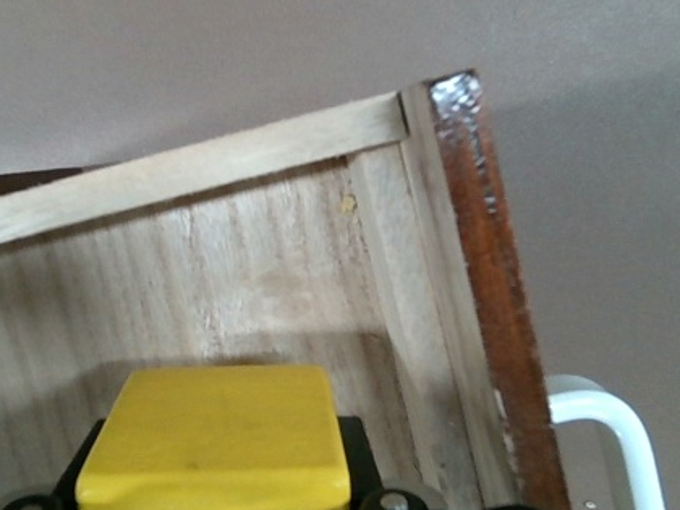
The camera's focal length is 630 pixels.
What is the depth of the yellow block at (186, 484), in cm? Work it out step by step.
True size ≈ 5.0 cm
Endpoints: (75, 484), (350, 484)
Size in pixels = 350 - 75 = 275 px
Depth = focal length * true size / size in pixels = 630 * 5.0 / 275 = 11.5 cm
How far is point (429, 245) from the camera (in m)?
0.130
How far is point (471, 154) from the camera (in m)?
0.106
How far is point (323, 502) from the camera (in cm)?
11.1
